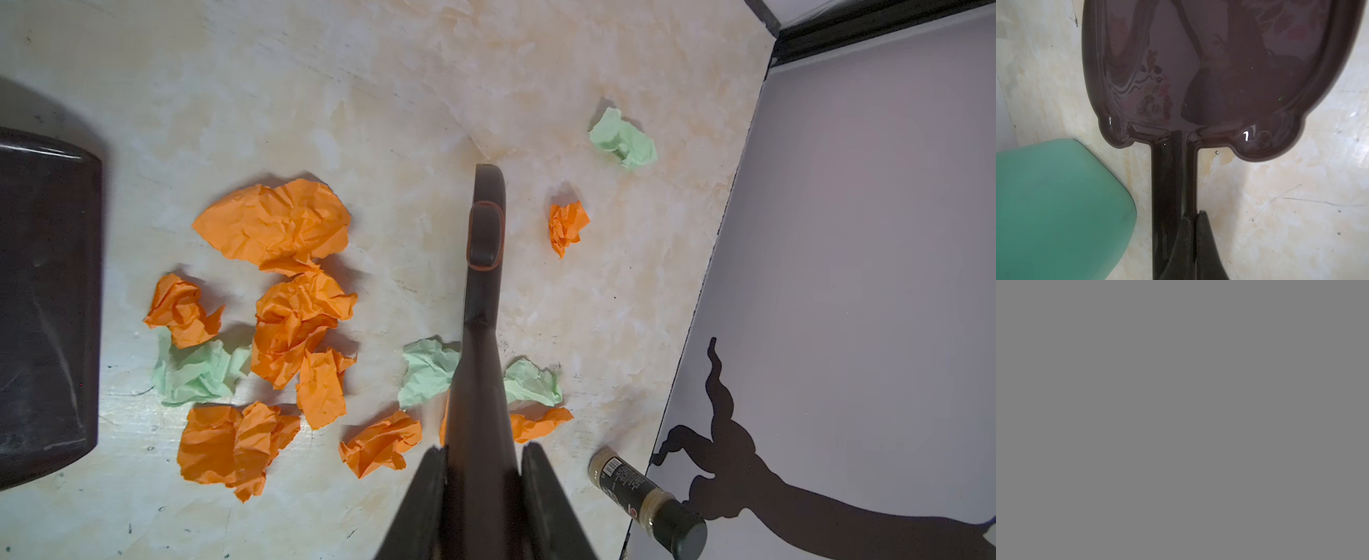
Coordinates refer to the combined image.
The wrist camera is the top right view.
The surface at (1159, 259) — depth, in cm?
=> 10.2
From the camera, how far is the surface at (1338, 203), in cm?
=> 10.4
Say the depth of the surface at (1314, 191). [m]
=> 0.109
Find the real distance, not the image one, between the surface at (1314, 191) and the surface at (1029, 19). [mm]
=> 383
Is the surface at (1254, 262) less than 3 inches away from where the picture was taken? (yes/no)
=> no
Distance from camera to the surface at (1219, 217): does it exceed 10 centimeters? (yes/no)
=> yes
